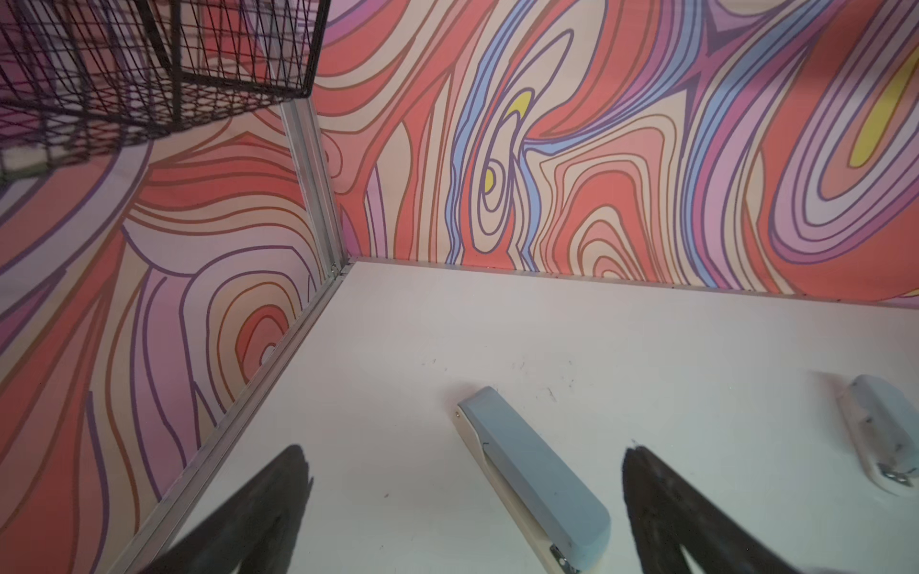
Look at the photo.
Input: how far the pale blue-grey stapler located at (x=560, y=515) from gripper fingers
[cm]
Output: 16.2
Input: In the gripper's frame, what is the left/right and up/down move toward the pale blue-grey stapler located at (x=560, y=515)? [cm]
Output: right by 6.6, down by 13.5
